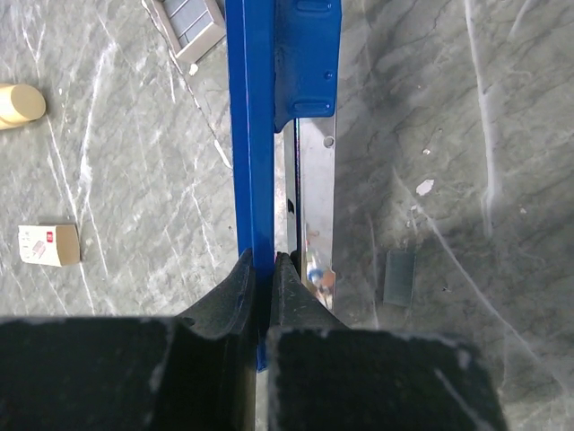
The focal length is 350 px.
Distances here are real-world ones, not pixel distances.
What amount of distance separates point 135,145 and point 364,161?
0.500 feet

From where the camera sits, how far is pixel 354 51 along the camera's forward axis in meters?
0.159

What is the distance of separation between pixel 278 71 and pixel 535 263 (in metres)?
0.125

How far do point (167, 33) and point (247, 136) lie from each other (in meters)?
0.130

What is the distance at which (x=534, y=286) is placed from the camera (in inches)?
5.52

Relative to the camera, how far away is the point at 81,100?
0.249 m

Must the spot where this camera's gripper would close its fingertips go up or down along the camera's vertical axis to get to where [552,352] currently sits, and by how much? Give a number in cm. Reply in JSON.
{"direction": "down", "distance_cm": 3.7}

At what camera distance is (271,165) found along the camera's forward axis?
105 millimetres

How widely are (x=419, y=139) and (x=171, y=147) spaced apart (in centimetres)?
14.4

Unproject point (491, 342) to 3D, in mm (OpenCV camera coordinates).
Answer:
(89, 54, 151)

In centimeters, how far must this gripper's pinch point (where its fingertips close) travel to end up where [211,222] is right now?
7.5

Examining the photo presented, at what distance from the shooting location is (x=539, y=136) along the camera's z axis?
0.434ft

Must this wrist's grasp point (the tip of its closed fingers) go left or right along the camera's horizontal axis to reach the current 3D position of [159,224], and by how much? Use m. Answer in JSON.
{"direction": "left", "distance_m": 0.078}

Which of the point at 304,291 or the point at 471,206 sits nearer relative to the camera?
the point at 304,291

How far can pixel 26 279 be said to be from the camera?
0.321 meters

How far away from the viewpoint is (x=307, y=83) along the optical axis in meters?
0.104

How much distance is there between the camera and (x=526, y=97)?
0.435ft

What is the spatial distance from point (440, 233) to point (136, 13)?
8.52 inches

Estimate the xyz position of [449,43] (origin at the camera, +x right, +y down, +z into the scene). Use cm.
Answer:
(6.7, -7.1, 14.1)

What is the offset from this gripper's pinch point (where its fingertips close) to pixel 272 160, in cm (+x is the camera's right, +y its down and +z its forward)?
(0.2, -3.5, -4.5)

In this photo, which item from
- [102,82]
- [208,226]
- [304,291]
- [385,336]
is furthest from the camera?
[102,82]

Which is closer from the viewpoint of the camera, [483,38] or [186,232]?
[483,38]

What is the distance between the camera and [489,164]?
0.141 meters

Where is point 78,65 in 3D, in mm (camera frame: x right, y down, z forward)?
(-146, -107, 245)

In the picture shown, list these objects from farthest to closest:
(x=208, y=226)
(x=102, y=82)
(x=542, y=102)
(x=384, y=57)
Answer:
(x=102, y=82) → (x=208, y=226) → (x=384, y=57) → (x=542, y=102)

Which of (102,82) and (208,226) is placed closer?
(208,226)

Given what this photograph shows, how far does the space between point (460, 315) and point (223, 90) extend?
6.46 inches
